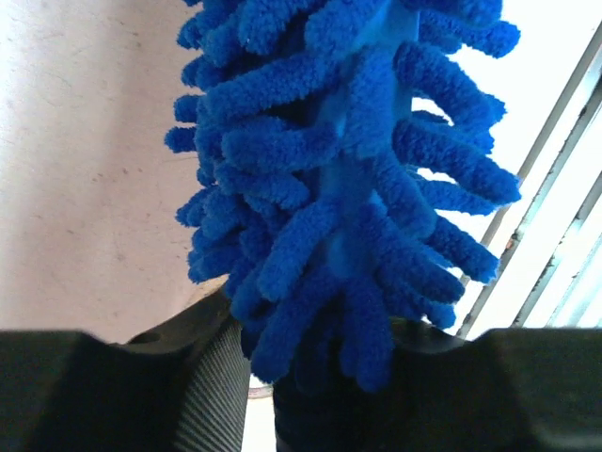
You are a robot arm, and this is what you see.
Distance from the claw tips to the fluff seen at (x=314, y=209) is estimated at 7 centimeters.
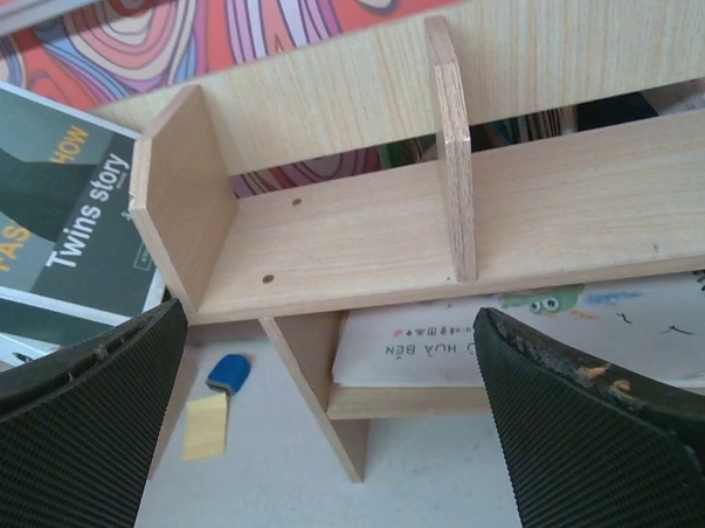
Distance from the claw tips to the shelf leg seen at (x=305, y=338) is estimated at 21 centimeters.
